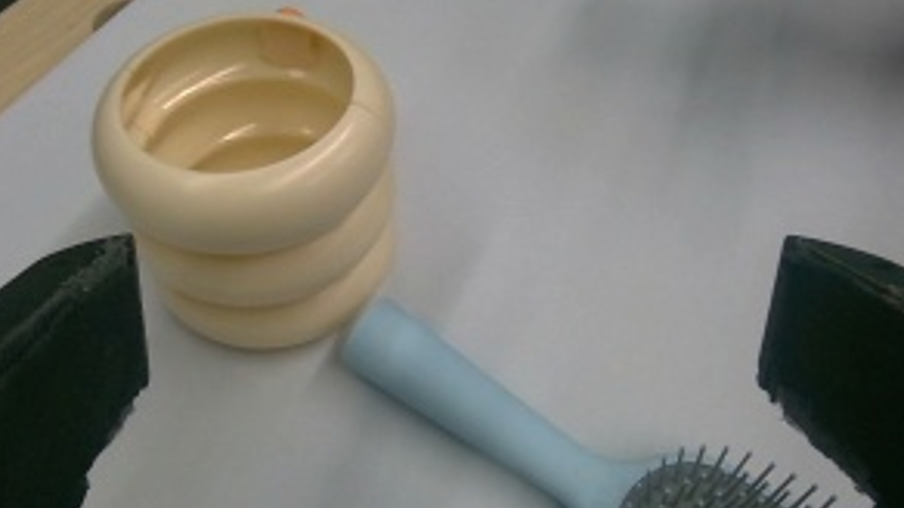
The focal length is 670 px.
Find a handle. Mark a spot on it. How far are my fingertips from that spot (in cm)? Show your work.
Where the fingertips would meet: at (450, 264), depth ≈ 11.4 cm
Handle: at (400, 354), depth ≈ 24.5 cm
Forward = object depth - fingertip depth = 24.5 - 11.4 = 13.1 cm
Right of the fingertips ≈ -0.7 cm
Down from the fingertips ≈ 4.1 cm
Distance = √(forward² + right² + down²) = √(13.1² + (-0.7)² + 4.1²) = 13.7 cm
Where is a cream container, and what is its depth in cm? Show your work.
Position in the image: (246, 113)
Edges: (243, 17), (243, 345)
Size in the image = 345 - 17 = 328 px
Real size ≈ 12.5 cm
Depth = focal length · real size / size in the image = 670 · 12.5 / 328 = 25.5 cm
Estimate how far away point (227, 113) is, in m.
0.275
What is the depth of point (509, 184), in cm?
33.0
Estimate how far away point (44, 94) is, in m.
0.368
